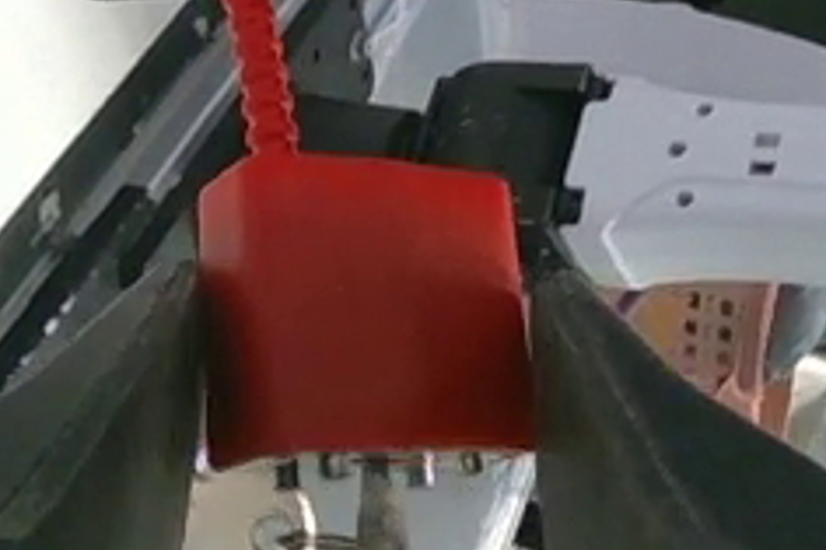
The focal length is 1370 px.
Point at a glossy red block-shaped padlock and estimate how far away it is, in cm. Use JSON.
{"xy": [365, 278], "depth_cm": 13.5}
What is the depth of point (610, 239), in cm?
46.7
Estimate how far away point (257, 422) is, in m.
0.132
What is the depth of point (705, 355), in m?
0.899
